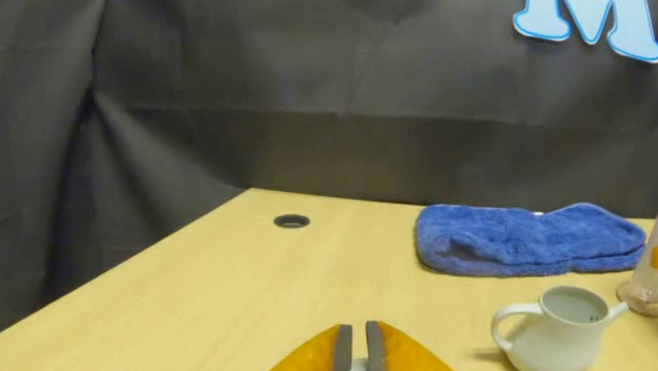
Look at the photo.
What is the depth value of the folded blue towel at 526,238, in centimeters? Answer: 40.4
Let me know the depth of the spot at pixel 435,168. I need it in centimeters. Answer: 62.2
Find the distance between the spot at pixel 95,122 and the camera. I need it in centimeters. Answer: 67.3
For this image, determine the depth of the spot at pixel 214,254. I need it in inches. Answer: 16.2
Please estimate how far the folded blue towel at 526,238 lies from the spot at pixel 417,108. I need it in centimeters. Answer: 32.4
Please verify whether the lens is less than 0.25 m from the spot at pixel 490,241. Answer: no
